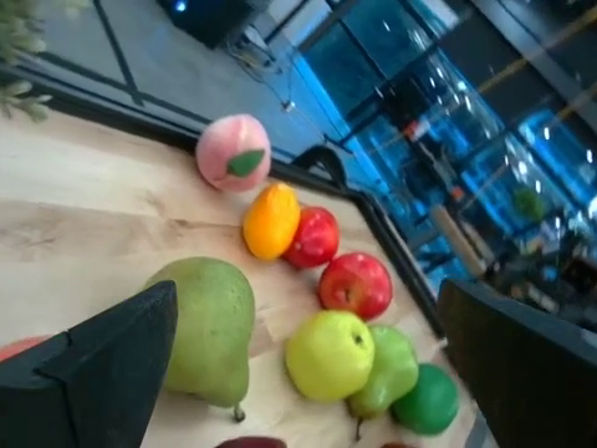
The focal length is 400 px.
With +z pointing forward from the camera, does the yellow-green apple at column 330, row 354 have the lesser z coordinate compared with the green pear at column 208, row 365? No
Would someone who claims the green pear lies right of the image centre be mistaken? Yes
Which is horizontally closer to the right edge of the image, the yellow-green apple or the pale pink peach? The yellow-green apple
Does nudging the green pear on its left side, as the camera sees it, move it closer or farther, relative to the yellow-green apple? Closer
If you pan a magnifier upward starting at the photo's bottom edge, which of the green pear or the pale pink peach does it pass over first? The green pear
